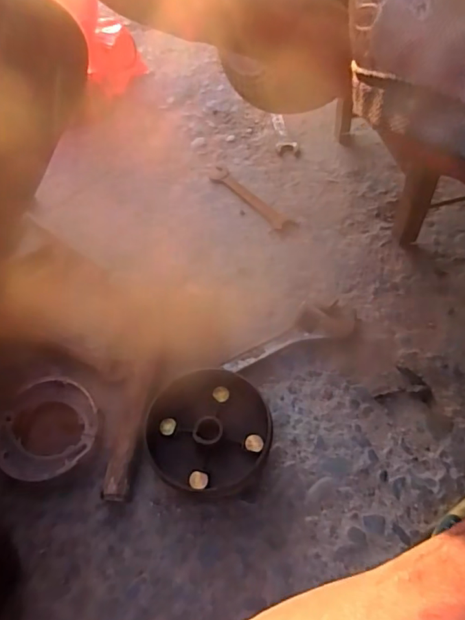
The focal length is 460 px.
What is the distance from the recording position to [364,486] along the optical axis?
1.676 ft

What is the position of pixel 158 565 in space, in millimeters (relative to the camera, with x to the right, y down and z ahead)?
(-77, 264, 483)

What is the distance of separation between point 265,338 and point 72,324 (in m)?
0.261

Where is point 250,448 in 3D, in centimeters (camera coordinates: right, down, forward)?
(2.0, 15.1, 50.9)

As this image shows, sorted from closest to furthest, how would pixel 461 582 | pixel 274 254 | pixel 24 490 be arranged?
1. pixel 461 582
2. pixel 24 490
3. pixel 274 254

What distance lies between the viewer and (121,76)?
949 mm

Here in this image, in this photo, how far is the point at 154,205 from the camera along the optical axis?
2.554ft

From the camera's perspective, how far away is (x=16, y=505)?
0.514m

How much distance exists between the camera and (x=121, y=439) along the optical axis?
0.534m

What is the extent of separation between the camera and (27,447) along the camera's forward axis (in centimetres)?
53.7

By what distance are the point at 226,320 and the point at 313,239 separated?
199mm

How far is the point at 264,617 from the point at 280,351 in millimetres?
381

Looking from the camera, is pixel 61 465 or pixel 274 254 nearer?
pixel 61 465

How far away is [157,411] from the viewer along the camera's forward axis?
1.784 ft

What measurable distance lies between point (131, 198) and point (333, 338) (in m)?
0.428

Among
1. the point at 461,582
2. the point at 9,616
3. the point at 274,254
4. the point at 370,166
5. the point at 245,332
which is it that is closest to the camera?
the point at 461,582

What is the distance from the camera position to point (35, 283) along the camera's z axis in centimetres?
66.0

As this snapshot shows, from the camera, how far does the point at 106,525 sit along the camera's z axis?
509 mm

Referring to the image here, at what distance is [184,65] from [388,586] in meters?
1.053

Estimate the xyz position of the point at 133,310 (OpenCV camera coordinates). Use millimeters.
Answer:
(-138, -1, 645)

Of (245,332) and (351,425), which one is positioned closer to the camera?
(351,425)

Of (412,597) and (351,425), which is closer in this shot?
(412,597)

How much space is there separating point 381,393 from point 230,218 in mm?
355
